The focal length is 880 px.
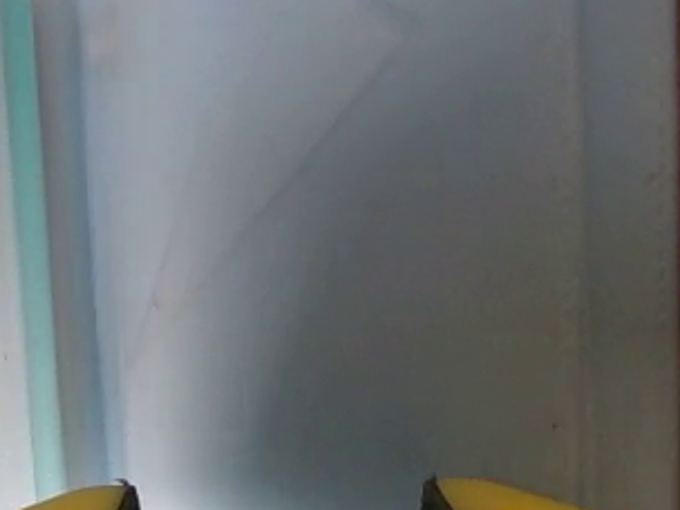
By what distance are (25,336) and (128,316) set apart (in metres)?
0.015

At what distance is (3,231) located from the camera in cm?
11.4

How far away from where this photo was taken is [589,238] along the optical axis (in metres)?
0.100

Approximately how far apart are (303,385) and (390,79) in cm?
3.9

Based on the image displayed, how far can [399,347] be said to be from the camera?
0.347ft

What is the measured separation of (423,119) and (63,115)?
1.82 inches

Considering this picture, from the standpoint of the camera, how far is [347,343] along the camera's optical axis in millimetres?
107

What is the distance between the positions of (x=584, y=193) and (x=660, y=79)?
15mm

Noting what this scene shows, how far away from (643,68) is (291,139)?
41 mm

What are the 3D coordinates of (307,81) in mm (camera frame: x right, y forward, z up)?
(-4, 104, 21)

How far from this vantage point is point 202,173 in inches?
4.25

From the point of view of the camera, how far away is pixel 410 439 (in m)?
0.107

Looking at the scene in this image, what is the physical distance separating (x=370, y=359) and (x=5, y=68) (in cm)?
6.0

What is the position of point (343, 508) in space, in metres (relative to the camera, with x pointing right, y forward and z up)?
(0.000, 0.111, -0.031)

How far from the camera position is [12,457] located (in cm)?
11.9

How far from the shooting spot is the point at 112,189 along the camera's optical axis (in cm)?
11.1

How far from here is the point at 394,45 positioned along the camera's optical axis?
102 mm

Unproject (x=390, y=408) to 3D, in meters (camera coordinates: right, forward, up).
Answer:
(0.006, 0.107, -0.018)
